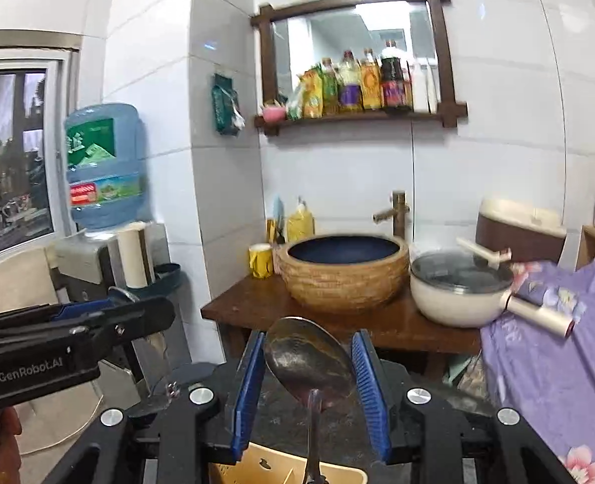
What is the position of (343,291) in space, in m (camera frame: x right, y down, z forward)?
(0.115, 0.123, 0.752)

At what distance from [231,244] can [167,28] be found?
80.7 cm

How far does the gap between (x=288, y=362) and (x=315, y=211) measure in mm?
1094

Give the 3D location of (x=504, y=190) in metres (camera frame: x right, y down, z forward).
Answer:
(0.722, -0.191, 0.894)

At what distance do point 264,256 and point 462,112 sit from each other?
0.87 meters

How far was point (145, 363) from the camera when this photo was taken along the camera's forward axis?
2.874 feet

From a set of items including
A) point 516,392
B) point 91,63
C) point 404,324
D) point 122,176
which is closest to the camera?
point 516,392

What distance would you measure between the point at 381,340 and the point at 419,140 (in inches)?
27.25

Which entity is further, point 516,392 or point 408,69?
point 408,69

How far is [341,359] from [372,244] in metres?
0.93

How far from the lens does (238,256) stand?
3.627 feet

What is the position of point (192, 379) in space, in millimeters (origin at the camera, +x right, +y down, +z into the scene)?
(-367, 468, 940)

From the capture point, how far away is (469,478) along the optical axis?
280 millimetres

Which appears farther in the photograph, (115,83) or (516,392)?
(115,83)

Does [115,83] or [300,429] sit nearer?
[300,429]

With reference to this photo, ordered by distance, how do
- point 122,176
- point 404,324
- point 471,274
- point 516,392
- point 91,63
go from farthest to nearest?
point 91,63
point 122,176
point 404,324
point 471,274
point 516,392

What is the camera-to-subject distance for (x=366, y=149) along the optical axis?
105.7cm

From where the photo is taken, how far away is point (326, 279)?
2.473 ft

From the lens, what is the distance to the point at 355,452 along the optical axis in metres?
0.37

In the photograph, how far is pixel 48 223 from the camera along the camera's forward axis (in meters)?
0.86

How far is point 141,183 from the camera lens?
94.0 centimetres

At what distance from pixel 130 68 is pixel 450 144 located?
3.880 ft

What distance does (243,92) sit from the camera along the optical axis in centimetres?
107.1
